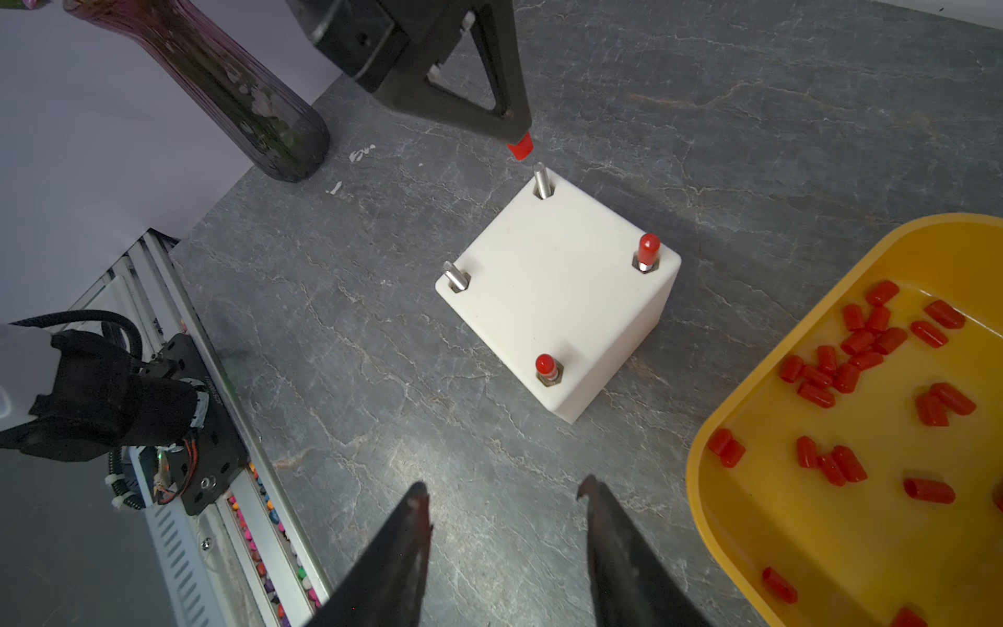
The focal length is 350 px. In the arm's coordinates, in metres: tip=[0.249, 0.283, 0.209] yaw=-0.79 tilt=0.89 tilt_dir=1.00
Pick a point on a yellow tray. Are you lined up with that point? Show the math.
Yellow tray: at (872, 552)
Where the gripper would land, going straight down: (571, 478)
Gap right in the image ≈ 0.177 m
Gap up in the image ≈ -0.036 m
Image right, in the arm's axes = (cos(yaw), sin(yaw)) = (cos(-0.79), sin(-0.79)) = (0.704, -0.710)
Image up, in the arm's axes = (-sin(yaw), cos(yaw)) = (0.710, 0.704)
Move = gap right × image right + gap up × image up = 0.177 × (0.704, -0.710) + (-0.036) × (0.710, 0.704) = (0.099, -0.151) m
Target = tip + move = (0.249, 0.283) + (0.099, -0.151) = (0.348, 0.132) m
Length of the move = √(0.099² + (-0.151)²) = 0.181 m
Lined up (within 0.02 m)? 0.181 ≥ 0.02, so no
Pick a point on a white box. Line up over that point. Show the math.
White box: at (559, 297)
Where the gripper would land, going straight down: (571, 478)
Gap right in the image ≈ 0.008 m (as if seen from straight overhead; perspective puts the point's pixel left of the landing spot)
Gap up in the image ≈ 0.093 m
Image right, in the arm's axes = (cos(yaw), sin(yaw)) = (cos(-0.79), sin(-0.79)) = (0.704, -0.710)
Image up, in the arm's axes = (-sin(yaw), cos(yaw)) = (0.710, 0.704)
Move = gap right × image right + gap up × image up = 0.008 × (0.704, -0.710) + 0.093 × (0.710, 0.704) = (0.072, 0.060) m
Target = tip + move = (0.249, 0.283) + (0.072, 0.060) = (0.321, 0.343) m
Length of the move = √(0.072² + 0.060²) = 0.094 m
Lined up before moving (within 0.02 m)? 0.094 ≥ 0.02, so no
